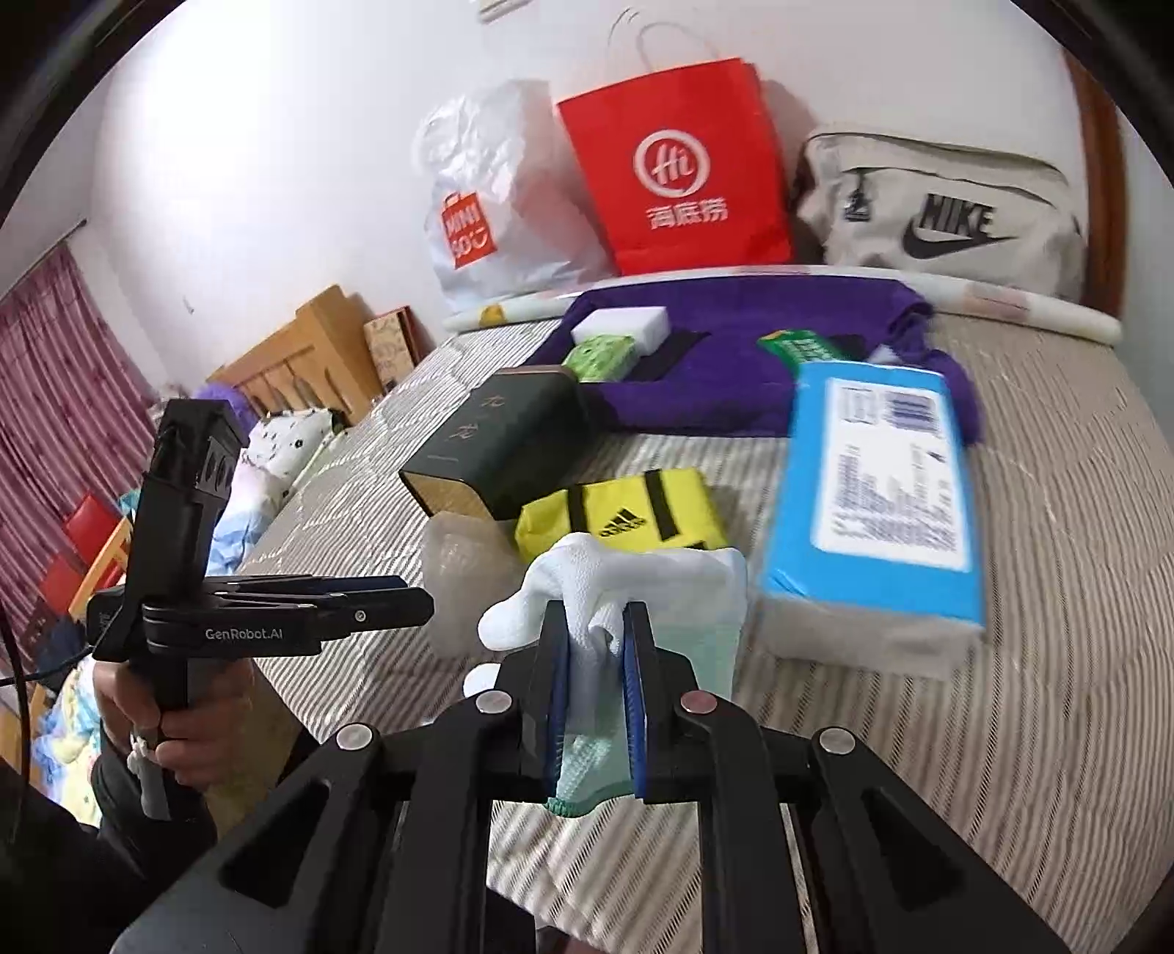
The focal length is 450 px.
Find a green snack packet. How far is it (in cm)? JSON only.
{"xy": [605, 356], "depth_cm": 35.7}
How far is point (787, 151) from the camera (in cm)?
40.7
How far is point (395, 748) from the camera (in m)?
0.067
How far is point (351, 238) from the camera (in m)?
0.766
